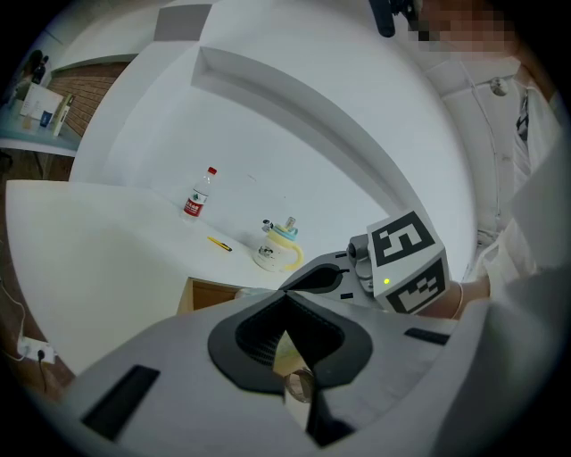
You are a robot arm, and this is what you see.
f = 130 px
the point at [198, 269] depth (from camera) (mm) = 274
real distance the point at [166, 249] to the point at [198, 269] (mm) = 92
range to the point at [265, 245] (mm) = 486
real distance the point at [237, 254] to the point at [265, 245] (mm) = 108
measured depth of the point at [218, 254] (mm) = 391
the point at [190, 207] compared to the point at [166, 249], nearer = point at [166, 249]
